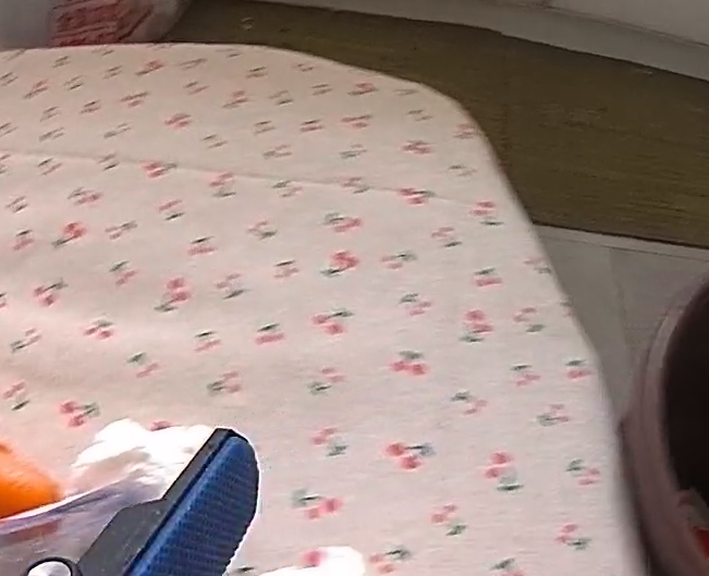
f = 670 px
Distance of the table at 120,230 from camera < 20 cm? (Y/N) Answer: N.
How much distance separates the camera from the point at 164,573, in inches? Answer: 3.3 in.
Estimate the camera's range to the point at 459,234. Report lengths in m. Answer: 0.359 m.
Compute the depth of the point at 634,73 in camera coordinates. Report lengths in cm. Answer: 93.2 cm.
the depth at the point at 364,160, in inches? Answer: 15.4 in.
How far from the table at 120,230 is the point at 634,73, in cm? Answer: 85.9 cm.
